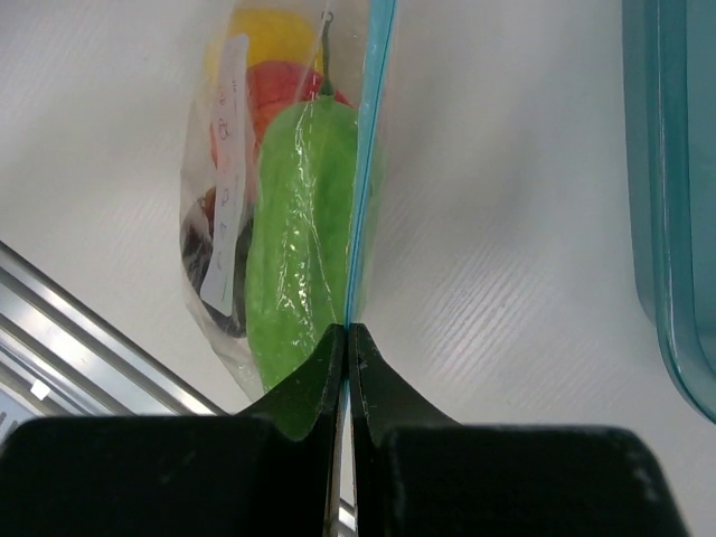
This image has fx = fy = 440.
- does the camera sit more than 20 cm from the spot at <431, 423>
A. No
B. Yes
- A
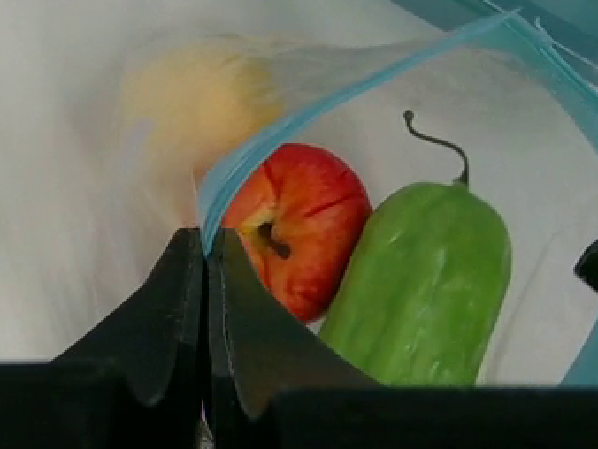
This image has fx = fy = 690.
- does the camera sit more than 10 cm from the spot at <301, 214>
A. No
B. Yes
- B
